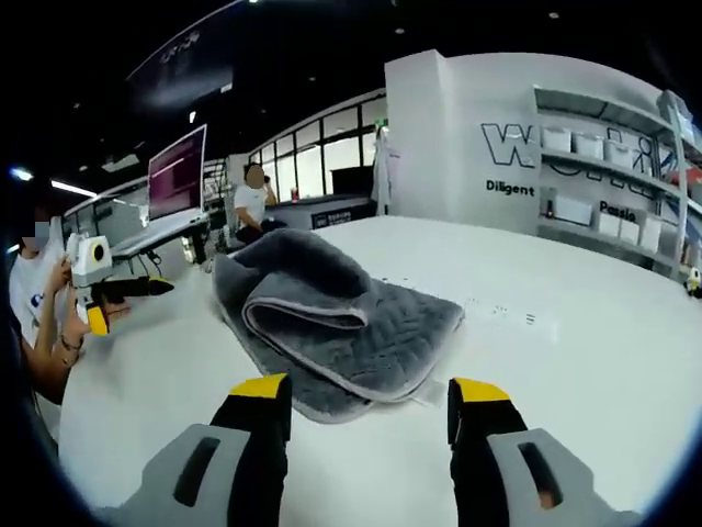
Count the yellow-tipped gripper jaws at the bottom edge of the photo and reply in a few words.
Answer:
Two jaws
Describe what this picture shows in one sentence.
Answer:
A gripper with two yellow-tipped jaws faces a partly folded grey towel on a white table, in an office-like room with people, a monitor and shelves in the background.
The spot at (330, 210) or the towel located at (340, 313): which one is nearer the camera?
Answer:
The towel located at (340, 313)
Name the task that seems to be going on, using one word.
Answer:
Folding
